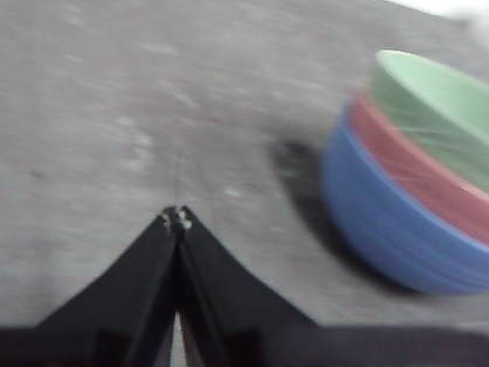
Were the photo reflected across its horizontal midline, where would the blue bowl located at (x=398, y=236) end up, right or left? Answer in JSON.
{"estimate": "right"}
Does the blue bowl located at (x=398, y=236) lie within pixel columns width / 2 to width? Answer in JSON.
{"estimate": "yes"}
